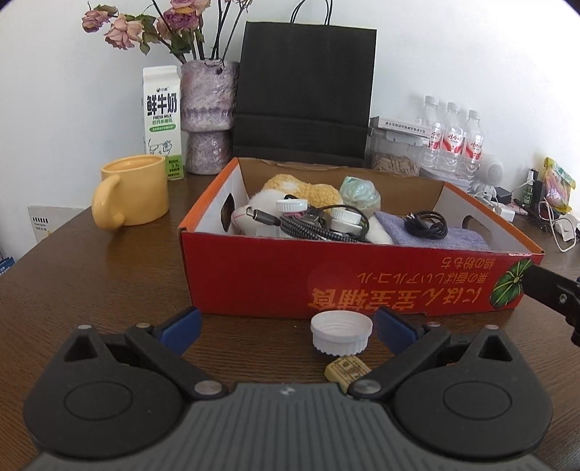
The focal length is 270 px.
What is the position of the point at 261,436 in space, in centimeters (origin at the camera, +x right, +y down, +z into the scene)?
(-0.5, 3.8, 4.3)

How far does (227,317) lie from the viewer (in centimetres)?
19.5

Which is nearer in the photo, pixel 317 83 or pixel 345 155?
pixel 317 83

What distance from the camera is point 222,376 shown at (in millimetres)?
149

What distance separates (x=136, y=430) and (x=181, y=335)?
70 millimetres

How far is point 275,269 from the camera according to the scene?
0.172m

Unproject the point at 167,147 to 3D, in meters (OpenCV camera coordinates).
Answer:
(-0.231, -0.181, 0.459)

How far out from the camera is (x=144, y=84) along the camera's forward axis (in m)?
0.381

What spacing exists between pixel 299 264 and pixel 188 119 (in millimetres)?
439

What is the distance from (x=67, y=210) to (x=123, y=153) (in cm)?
36.3

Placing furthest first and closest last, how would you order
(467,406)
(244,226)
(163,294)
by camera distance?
1. (244,226)
2. (163,294)
3. (467,406)

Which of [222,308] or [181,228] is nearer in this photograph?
[181,228]

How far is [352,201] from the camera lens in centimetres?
32.9

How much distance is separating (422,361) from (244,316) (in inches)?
5.91

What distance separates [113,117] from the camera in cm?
57.4

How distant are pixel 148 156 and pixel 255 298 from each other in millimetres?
300

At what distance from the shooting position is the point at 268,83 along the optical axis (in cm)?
44.4

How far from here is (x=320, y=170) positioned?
0.363 meters

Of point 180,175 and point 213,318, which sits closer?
point 213,318

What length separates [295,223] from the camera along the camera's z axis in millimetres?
224

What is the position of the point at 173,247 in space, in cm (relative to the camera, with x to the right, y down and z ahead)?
(-12.6, 0.6, 27.7)

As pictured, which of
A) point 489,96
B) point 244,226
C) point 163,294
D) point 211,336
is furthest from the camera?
point 489,96

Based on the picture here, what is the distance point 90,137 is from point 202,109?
1.486ft
